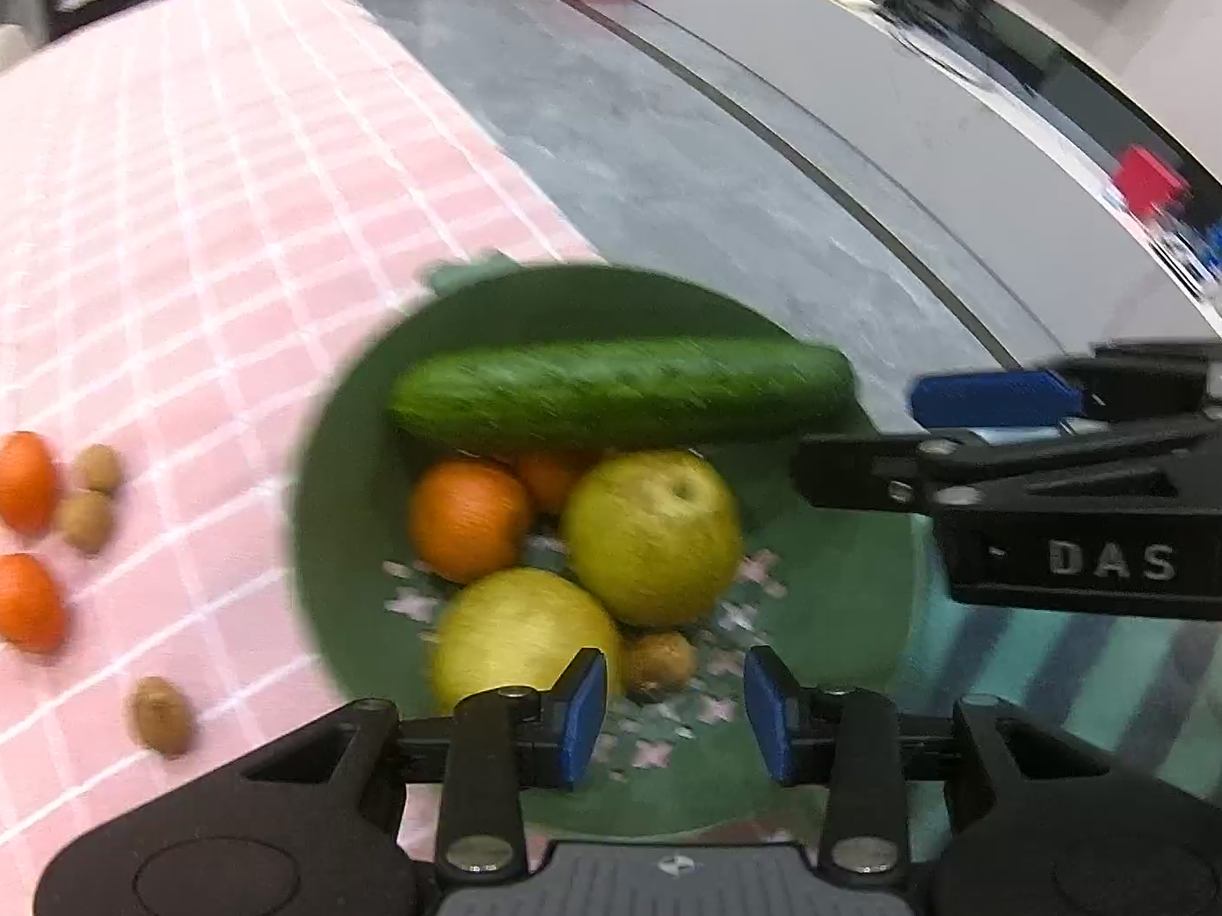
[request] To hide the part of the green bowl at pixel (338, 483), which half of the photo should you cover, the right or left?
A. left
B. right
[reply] A
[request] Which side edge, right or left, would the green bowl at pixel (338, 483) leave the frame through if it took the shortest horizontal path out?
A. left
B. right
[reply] A
